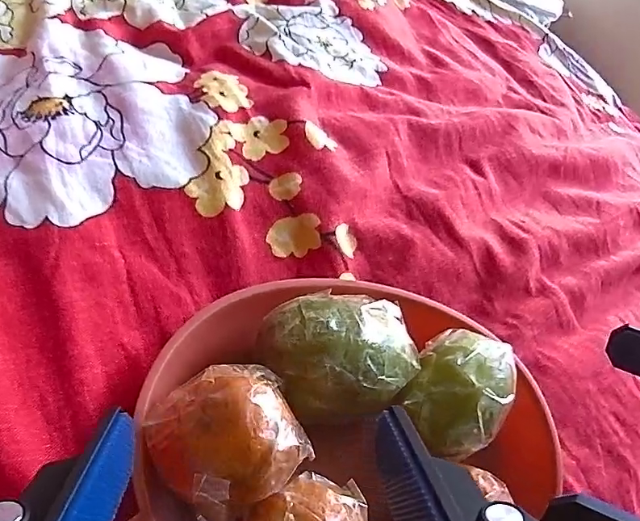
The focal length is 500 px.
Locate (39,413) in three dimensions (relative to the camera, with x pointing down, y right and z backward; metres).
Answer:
(0.046, -0.085, -0.130)

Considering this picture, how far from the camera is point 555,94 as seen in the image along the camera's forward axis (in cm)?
41.4

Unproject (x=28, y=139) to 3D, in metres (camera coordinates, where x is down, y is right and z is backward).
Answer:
(-0.057, -0.127, -0.189)

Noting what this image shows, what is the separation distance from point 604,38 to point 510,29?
1341mm

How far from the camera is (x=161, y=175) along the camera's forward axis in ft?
0.66

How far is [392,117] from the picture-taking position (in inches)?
10.67

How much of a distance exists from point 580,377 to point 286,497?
0.16 metres

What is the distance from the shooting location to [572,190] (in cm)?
30.8

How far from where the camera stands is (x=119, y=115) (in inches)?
8.53

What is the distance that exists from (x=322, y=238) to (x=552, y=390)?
12.5cm

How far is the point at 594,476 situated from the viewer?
181 mm

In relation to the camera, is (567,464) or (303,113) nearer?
(567,464)

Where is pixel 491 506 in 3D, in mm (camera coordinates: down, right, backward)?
(43, 32, -78)

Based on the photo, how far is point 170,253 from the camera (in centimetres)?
18.5

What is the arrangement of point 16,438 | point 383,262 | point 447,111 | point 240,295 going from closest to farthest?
point 16,438, point 240,295, point 383,262, point 447,111

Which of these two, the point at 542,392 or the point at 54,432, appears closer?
the point at 54,432

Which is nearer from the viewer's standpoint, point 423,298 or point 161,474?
point 161,474

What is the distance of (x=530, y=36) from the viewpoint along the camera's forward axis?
49.2cm

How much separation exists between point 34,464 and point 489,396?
14.8cm

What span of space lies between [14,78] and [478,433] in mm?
271

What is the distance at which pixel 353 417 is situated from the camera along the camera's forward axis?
15.9cm

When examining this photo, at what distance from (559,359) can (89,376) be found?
0.20 meters

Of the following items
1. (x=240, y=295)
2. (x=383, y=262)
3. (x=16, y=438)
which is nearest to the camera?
(x=16, y=438)
